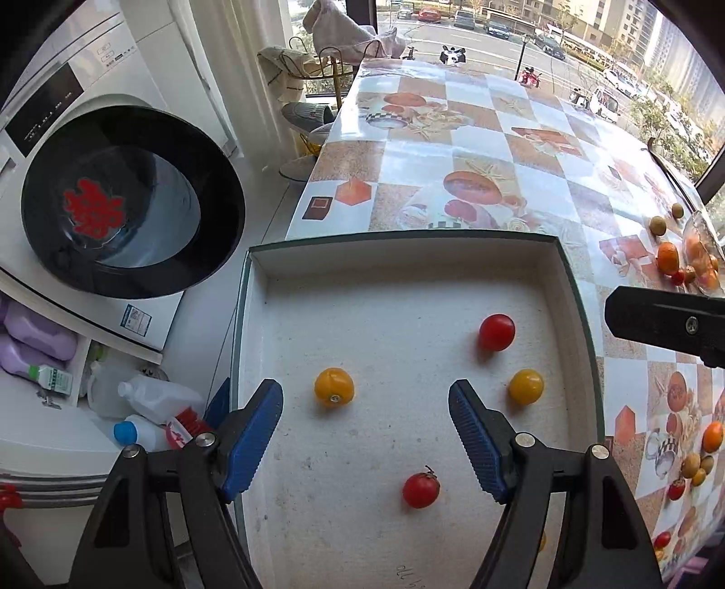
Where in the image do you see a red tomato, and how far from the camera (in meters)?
(420, 490), 0.121 meters

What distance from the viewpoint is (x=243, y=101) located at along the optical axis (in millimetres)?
681

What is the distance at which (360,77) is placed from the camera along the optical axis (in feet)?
1.002

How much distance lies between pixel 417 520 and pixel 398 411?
0.232 feet

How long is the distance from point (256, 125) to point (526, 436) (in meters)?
1.105

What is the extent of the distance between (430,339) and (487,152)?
209mm

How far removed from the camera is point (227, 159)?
13.20 inches

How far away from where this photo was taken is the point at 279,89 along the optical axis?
608 mm

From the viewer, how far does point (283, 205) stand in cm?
95.8

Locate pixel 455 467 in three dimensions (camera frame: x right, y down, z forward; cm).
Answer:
(5.3, 9.3, 13.9)

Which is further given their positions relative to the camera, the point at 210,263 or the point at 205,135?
the point at 210,263

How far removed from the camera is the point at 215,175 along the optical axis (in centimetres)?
35.4

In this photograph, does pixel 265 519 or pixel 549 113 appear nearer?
pixel 265 519

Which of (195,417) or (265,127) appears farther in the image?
(265,127)

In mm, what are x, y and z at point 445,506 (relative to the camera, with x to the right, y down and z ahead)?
(47, 116, 130)

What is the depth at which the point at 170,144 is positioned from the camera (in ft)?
0.881

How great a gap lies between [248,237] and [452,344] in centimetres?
93.5

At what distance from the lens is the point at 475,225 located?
202 mm
